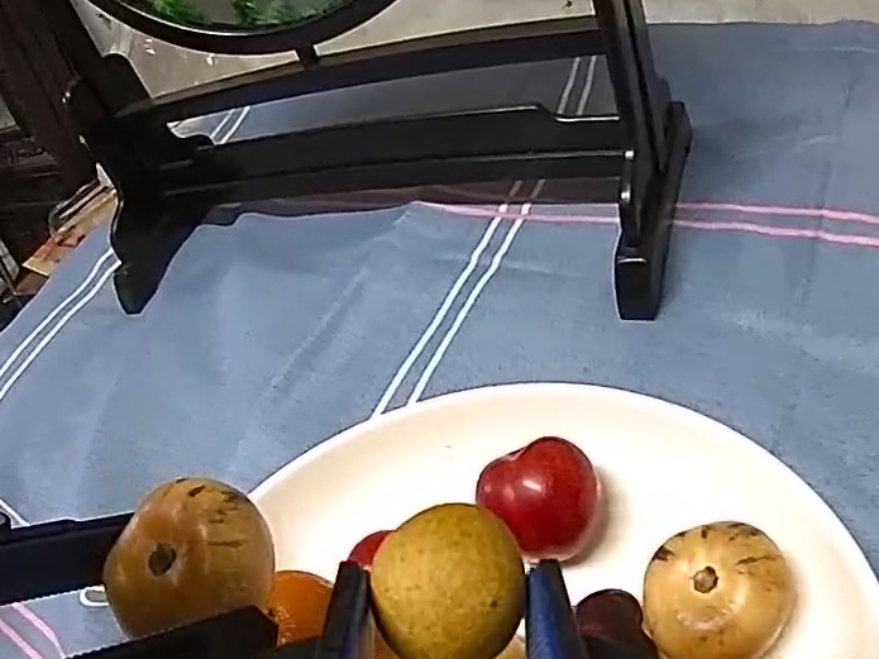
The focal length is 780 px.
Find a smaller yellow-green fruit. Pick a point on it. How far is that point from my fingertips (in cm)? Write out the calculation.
Where the fingertips would meet: pixel (461, 602), depth: about 12.9 cm
Smaller yellow-green fruit: pixel (447, 588), depth: about 11.2 cm
Ahead = object depth - fingertip depth = 11.2 - 12.9 = -1.7 cm
Right of the fingertips: about -0.2 cm
Down from the fingertips: about -0.7 cm
Total distance = sqrt(ahead^2 + right^2 + down^2) = sqrt((-1.7)^2 + (-0.2)^2 + (-0.7)^2) = 1.8 cm
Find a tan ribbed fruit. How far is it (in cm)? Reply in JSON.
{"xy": [719, 595], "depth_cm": 20.7}
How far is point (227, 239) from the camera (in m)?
0.502
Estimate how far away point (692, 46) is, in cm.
47.2
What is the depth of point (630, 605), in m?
0.225
